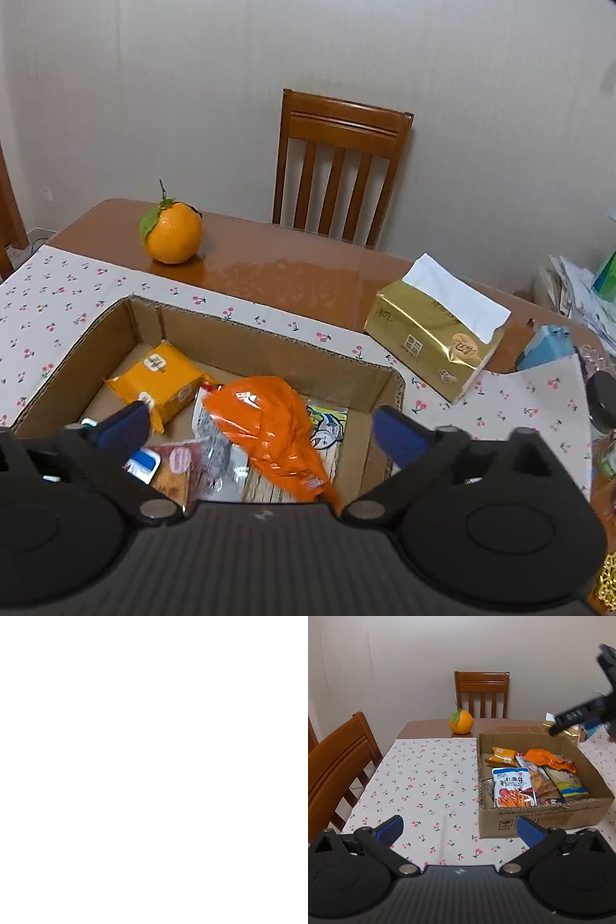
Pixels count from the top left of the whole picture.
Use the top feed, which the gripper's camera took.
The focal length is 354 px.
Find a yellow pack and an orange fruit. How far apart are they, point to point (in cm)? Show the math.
Yellow pack: pixel (155, 382), depth ≈ 27.3 cm
Orange fruit: pixel (172, 233), depth ≈ 41.0 cm
Gap in the image plane ≈ 16.0 cm
Depth gap = 41.0 − 27.3 = 13.7 cm
Total distance = √(gap in the image plane² + depth gap²) = √(16.0² + 13.7²) = 21.1 cm
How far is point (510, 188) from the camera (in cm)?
84.8
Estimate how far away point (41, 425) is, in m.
0.23
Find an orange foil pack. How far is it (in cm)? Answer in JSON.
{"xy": [271, 436], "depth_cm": 24.3}
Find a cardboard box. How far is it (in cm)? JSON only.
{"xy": [281, 342], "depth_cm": 27.9}
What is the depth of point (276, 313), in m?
0.40
